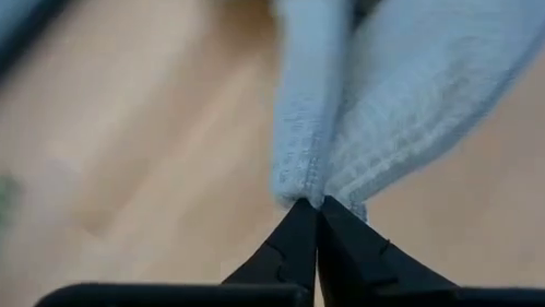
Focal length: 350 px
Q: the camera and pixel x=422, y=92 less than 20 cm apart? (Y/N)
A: Y
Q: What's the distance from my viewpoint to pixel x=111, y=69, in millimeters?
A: 290 mm
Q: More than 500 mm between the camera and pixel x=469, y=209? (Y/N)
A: N
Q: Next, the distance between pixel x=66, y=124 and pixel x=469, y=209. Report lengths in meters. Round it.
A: 0.33 m
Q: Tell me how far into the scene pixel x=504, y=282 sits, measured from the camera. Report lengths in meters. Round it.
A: 0.28 m
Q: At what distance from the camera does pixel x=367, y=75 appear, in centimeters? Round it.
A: 15 cm
